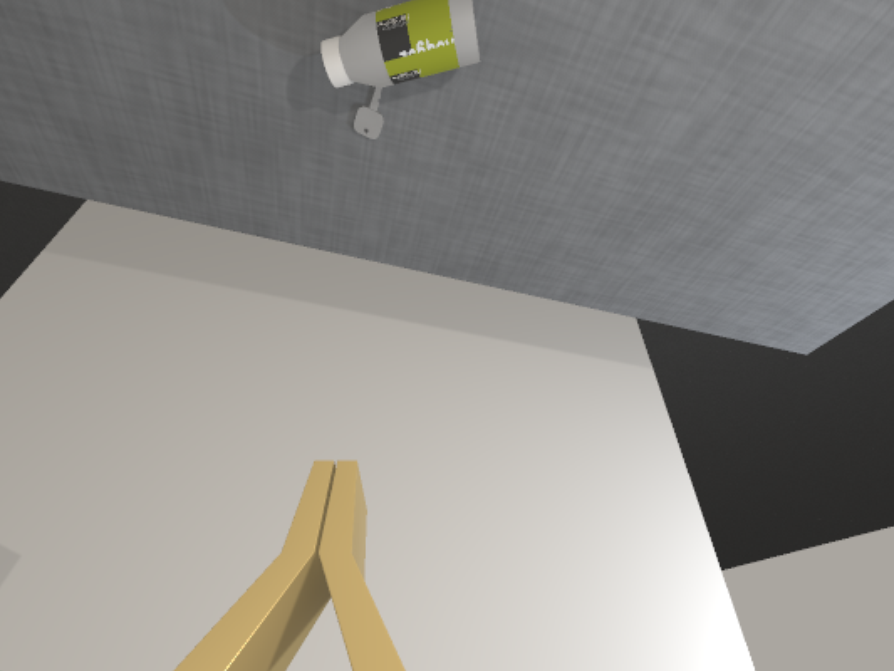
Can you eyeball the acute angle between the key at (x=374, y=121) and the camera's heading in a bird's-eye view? 26 deg
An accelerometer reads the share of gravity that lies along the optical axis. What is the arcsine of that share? 40 deg
